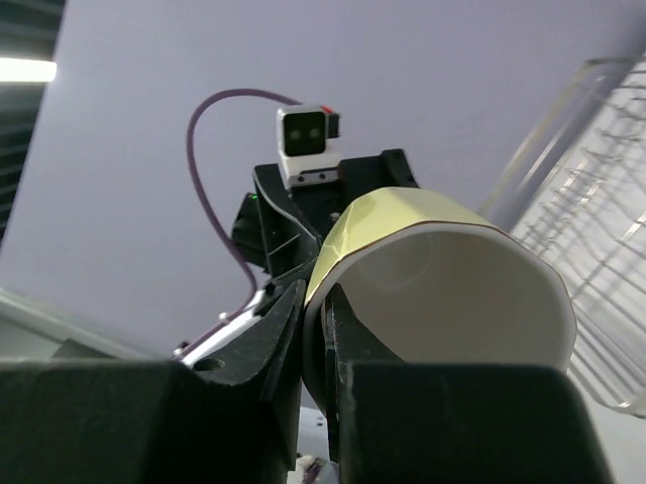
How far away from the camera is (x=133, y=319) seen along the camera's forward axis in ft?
2.79

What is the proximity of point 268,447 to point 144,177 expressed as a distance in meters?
0.77

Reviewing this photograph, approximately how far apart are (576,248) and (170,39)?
71.9 cm

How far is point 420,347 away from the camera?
0.17 meters

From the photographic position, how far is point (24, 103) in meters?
2.73

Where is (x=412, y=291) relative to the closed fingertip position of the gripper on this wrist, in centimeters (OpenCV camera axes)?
(4.5, 0.7, 4.4)

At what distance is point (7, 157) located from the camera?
2.82 meters

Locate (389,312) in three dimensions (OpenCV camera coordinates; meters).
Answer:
(0.028, 0.034, 0.188)

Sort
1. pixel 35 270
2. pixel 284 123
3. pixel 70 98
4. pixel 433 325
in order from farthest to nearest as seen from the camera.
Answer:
pixel 35 270
pixel 70 98
pixel 284 123
pixel 433 325

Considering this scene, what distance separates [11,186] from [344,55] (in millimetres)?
3274

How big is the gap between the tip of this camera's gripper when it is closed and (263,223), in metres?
0.18

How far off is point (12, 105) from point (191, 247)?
9.268ft

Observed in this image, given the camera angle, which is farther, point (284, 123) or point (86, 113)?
point (86, 113)

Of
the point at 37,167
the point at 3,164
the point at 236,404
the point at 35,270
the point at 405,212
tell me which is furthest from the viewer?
the point at 3,164

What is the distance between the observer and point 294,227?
0.949ft

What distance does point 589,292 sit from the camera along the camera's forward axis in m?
0.51

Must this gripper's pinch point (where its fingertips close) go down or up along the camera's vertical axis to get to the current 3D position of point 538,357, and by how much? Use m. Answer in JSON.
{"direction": "down", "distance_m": 0.023}

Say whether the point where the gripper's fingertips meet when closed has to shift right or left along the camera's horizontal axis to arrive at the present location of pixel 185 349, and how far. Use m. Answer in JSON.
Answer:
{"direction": "left", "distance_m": 0.192}

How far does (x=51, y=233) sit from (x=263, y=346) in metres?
0.89

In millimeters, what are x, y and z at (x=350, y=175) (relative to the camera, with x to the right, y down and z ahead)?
(18, -57, 358)

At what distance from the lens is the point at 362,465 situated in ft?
0.10

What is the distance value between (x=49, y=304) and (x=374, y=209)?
94.5 cm

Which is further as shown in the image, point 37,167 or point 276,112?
point 37,167

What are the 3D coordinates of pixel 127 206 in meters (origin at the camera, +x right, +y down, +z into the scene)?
(-0.392, -0.065, 0.760)

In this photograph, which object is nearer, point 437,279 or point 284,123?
point 437,279

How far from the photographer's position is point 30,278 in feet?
2.71

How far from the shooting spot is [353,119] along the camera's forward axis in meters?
0.70
